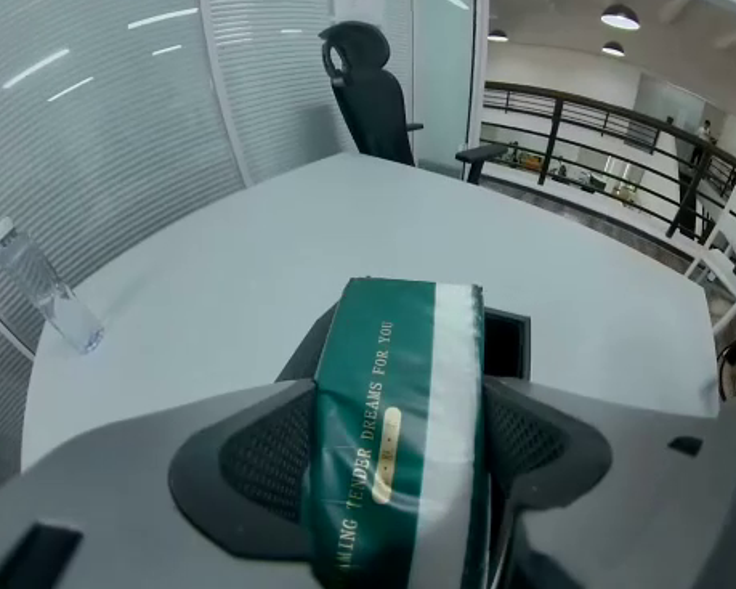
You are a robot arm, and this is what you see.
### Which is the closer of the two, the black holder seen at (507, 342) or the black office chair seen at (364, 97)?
The black holder.

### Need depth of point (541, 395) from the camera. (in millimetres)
64 mm.

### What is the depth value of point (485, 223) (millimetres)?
371 mm.

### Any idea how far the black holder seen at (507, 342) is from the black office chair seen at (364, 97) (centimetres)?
81.2 cm.

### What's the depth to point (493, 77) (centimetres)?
243.1 cm.

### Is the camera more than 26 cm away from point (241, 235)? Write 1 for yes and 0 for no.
1

